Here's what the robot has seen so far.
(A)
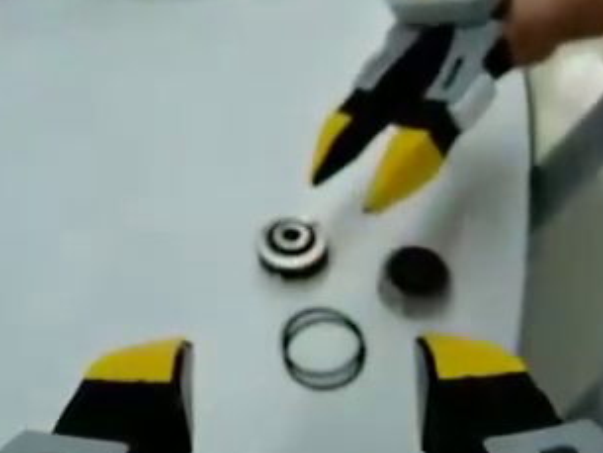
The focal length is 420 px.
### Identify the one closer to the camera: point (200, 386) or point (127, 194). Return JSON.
{"answer": "point (200, 386)"}

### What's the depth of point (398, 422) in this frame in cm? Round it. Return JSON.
{"answer_cm": 20}

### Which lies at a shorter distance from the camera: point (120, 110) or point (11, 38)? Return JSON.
{"answer": "point (120, 110)"}

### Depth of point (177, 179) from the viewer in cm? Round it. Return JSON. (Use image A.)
{"answer_cm": 31}

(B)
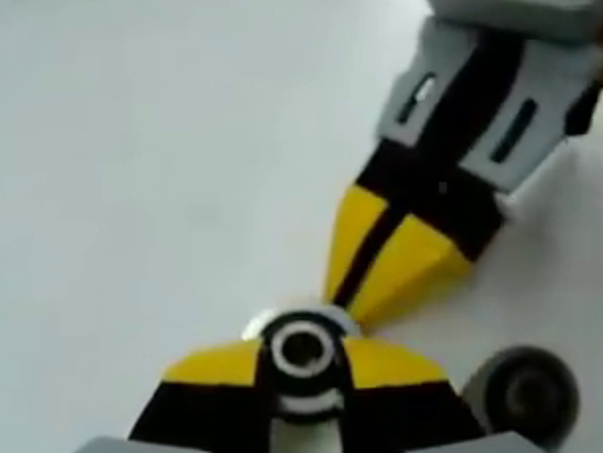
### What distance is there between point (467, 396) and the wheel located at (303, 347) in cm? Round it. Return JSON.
{"answer_cm": 6}

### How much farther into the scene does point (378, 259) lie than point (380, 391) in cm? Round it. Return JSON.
{"answer_cm": 5}

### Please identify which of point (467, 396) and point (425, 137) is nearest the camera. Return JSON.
{"answer": "point (467, 396)"}

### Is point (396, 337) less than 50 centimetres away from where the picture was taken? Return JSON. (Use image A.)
{"answer": true}

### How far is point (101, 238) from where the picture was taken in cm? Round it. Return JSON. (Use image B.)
{"answer_cm": 18}

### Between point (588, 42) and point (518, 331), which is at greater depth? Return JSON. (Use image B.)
{"answer": "point (518, 331)"}

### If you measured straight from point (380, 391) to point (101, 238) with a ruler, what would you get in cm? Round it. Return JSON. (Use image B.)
{"answer_cm": 15}

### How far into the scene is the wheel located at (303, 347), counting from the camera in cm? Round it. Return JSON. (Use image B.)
{"answer_cm": 13}

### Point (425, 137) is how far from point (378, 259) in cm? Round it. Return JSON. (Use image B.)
{"answer_cm": 5}

